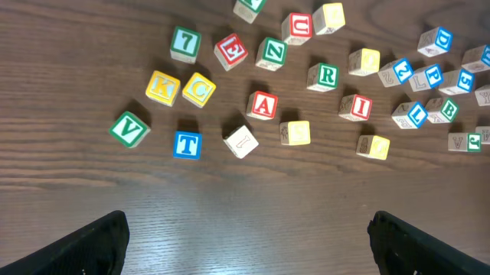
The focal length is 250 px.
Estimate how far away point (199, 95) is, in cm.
29.1
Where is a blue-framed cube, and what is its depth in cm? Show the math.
Location: (187, 143)
Endpoints: (186, 158), (189, 132)
Span in the image = sqrt((189 - 186)^2 + (158 - 132)^2) = 26 px
Physical span ≈ 3.0 cm
Distance from the camera = focal length * physical span / span in the image = 250 * 3.0 / 26 = 28.8 cm
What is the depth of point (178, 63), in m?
0.312
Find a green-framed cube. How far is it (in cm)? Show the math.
Location: (130, 130)
Endpoints: (117, 119), (141, 140)
Span in the image = sqrt((141 - 117)^2 + (140 - 119)^2) = 32 px
Physical span ≈ 3.3 cm
Distance from the camera = focal length * physical span / span in the image = 250 * 3.3 / 32 = 25.8 cm
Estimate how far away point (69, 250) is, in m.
0.066
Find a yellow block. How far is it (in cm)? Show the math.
Location: (164, 85)
Endpoints: (149, 83), (176, 94)
Span in the image = sqrt((176 - 149)^2 + (94 - 83)^2) = 29 px
Physical span ≈ 3.1 cm
Distance from the camera = focal length * physical span / span in the image = 250 * 3.1 / 29 = 26.7 cm
